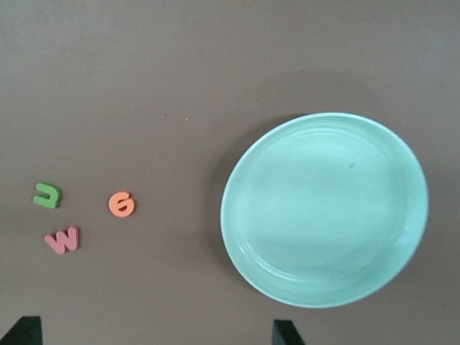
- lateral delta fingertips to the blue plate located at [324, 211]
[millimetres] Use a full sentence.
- Relative to the jaws, the side-to-side position of the blue plate is 154mm right.
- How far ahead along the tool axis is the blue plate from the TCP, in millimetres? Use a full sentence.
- Along the tool axis, the blue plate sits beyond the tool tip by 236mm.
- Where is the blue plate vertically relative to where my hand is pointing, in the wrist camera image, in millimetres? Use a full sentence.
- To bring the jaws onto the blue plate vertically in the wrist view, the gripper should travel 5mm up.
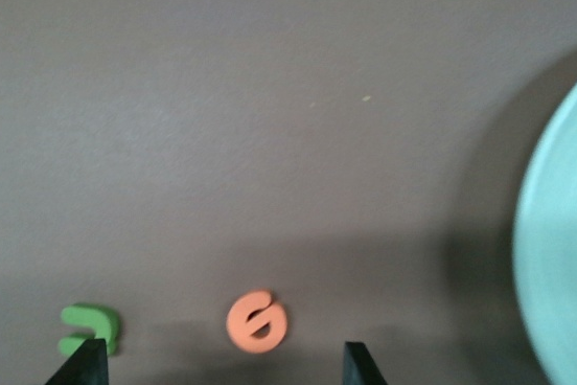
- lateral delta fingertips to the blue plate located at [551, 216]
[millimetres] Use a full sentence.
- Relative to the jaws, the side-to-side position of the blue plate is 129mm right.
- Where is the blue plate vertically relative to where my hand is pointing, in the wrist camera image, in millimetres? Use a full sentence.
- To bring the jaws onto the blue plate vertically in the wrist view, the gripper should travel 55mm up.
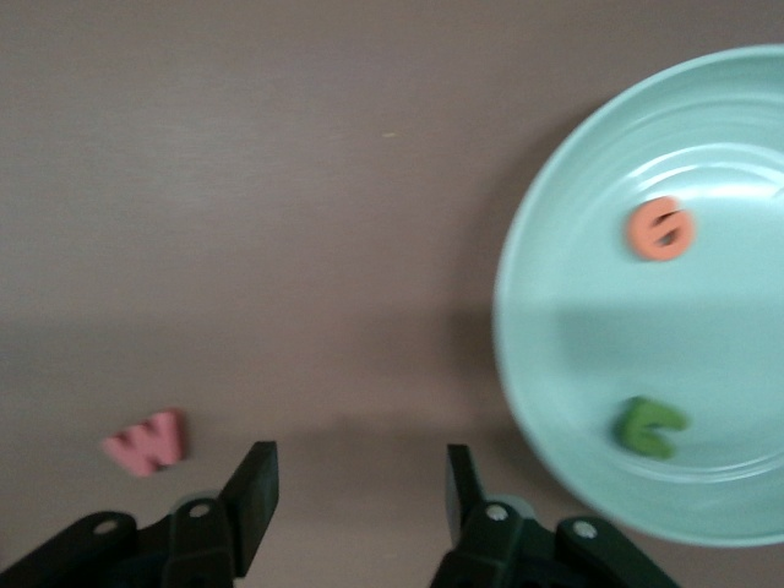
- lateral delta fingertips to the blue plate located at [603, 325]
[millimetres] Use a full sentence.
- Relative to the jaws, the side-to-side position of the blue plate is 103mm right.
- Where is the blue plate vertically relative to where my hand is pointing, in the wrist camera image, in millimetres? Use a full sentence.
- To bring the jaws onto the blue plate vertically in the wrist view, the gripper should travel 41mm up.
